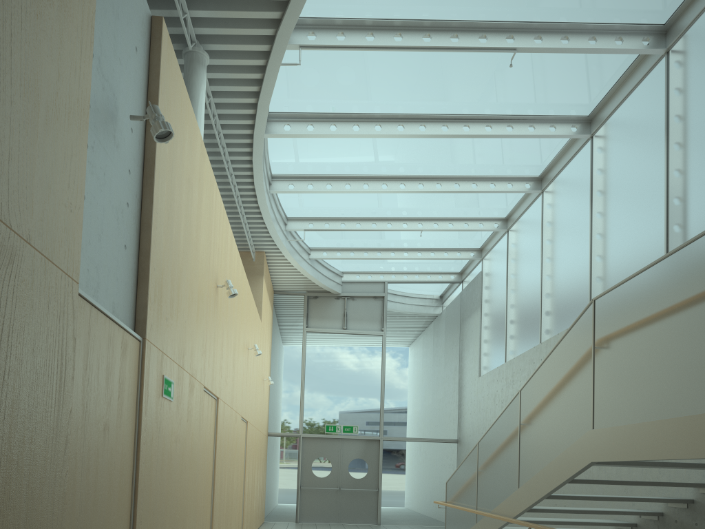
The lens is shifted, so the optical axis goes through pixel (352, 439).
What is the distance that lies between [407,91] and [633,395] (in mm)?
5356

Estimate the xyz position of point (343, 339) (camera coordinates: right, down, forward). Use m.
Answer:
(-0.21, -2.48, 14.53)

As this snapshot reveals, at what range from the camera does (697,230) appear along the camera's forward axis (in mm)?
5726

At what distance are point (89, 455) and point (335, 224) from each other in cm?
940

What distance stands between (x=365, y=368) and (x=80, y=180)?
1212 cm

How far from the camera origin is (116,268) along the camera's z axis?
323 cm

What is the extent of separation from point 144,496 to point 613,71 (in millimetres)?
7305

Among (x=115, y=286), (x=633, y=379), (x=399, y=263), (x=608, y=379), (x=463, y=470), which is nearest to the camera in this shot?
(x=115, y=286)

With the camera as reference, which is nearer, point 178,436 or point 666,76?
point 178,436

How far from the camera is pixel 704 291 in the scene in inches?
126

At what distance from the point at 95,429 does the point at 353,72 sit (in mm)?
5945

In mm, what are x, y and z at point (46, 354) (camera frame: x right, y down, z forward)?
(-1180, -329, 2255)

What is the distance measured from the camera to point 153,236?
366cm

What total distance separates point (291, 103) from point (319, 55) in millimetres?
975

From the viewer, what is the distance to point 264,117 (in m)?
6.76

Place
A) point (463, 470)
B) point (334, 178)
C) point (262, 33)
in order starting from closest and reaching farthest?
point (262, 33) < point (463, 470) < point (334, 178)

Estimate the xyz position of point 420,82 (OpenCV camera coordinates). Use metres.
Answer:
(0.82, -4.32, 7.07)

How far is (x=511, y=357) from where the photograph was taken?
10.9m

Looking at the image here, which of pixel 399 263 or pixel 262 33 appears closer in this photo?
pixel 262 33

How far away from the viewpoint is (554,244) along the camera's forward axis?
917 centimetres

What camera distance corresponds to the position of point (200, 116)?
5.52 meters

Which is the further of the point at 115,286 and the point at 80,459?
the point at 115,286

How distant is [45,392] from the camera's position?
2.26 meters
